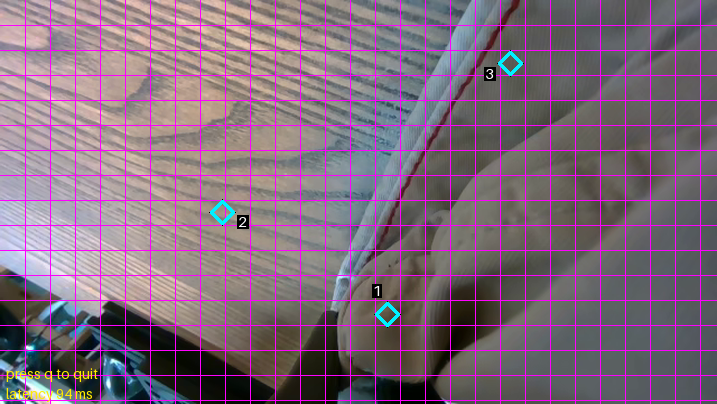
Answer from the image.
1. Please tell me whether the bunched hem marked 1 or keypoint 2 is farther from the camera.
keypoint 2
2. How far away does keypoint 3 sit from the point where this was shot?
0.066 m
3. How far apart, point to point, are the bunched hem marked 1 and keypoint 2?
0.084 m
